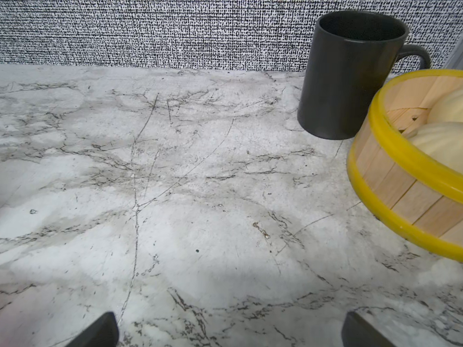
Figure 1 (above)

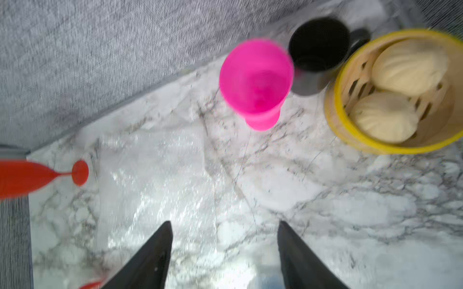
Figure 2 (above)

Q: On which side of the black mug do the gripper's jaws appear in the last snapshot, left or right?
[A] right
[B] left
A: B
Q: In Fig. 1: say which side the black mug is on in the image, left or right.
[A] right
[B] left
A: A
